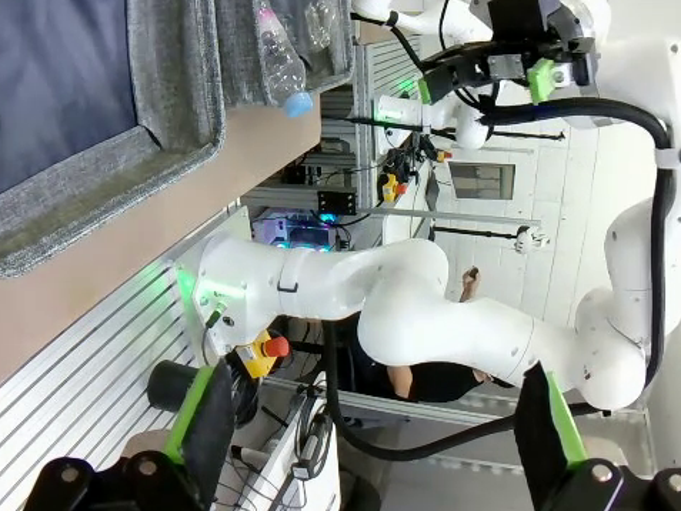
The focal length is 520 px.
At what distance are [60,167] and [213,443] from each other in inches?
13.54

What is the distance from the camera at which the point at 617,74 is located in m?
0.474

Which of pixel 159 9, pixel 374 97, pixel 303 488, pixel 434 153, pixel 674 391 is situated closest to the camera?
pixel 159 9

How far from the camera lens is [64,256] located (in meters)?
0.398

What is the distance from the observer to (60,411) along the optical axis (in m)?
0.570

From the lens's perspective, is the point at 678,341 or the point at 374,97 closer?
the point at 374,97

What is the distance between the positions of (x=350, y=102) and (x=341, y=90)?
6.0 cm

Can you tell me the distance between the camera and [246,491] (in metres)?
0.895

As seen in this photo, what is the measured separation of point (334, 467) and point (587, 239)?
270.5 cm

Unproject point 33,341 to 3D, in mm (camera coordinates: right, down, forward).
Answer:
(-252, 71, 371)

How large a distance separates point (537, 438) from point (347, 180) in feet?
6.257

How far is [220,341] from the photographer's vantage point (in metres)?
0.881

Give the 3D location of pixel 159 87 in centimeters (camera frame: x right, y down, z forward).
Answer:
(-17.3, -16.0, 45.7)

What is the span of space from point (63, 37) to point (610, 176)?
135.17 inches

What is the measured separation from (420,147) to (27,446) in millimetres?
1941

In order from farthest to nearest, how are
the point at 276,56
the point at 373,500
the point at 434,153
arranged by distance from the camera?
the point at 373,500 → the point at 434,153 → the point at 276,56

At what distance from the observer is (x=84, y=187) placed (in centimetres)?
40.1

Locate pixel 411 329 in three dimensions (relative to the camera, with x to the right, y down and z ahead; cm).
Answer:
(9.7, 10.0, 69.3)

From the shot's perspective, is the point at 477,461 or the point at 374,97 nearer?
the point at 374,97

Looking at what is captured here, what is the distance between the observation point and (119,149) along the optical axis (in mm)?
437

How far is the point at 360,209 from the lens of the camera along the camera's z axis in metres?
1.955

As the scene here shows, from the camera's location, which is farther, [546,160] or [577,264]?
[577,264]

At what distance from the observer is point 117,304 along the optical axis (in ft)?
2.215
